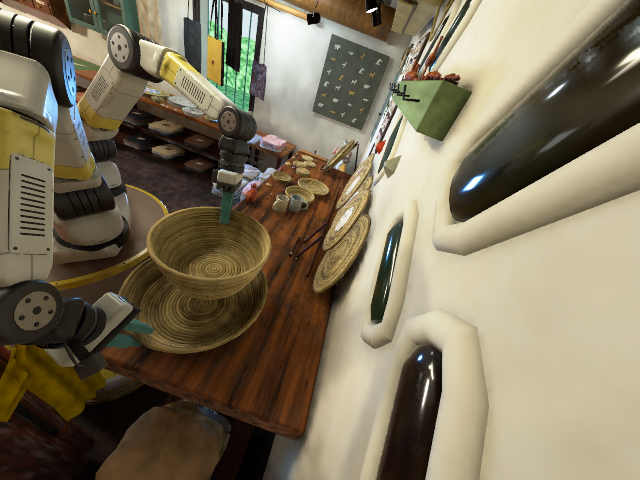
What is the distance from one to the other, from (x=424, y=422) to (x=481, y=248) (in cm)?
14.7

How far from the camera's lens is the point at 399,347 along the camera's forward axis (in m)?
0.25

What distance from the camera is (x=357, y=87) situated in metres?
2.30

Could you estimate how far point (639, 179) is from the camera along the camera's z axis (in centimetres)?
11.0

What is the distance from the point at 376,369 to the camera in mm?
309

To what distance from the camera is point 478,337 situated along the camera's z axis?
169 mm

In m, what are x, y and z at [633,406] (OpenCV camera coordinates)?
(0.121, 0.064, 0.089)

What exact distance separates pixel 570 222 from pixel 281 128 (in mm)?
2943

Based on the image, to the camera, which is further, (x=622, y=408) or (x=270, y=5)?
(x=270, y=5)

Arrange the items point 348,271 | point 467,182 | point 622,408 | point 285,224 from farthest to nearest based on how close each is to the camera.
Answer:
point 285,224
point 348,271
point 467,182
point 622,408

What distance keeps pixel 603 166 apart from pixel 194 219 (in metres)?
0.73

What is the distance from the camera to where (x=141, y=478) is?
61.6 centimetres

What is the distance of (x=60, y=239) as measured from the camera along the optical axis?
25.70 inches

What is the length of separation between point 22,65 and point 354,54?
99.08 inches

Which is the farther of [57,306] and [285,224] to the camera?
[285,224]

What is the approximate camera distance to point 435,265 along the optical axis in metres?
0.26

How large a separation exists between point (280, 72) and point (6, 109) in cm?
266.6

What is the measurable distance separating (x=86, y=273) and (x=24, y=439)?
450 millimetres

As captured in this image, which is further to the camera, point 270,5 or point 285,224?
point 270,5

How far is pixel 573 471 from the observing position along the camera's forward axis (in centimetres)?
9.7

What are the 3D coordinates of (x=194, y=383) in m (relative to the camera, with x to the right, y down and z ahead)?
(-0.286, 0.327, 0.523)

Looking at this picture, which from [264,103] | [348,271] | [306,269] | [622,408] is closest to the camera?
[622,408]

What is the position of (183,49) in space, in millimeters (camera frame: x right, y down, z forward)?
(-1463, -2042, 2462)
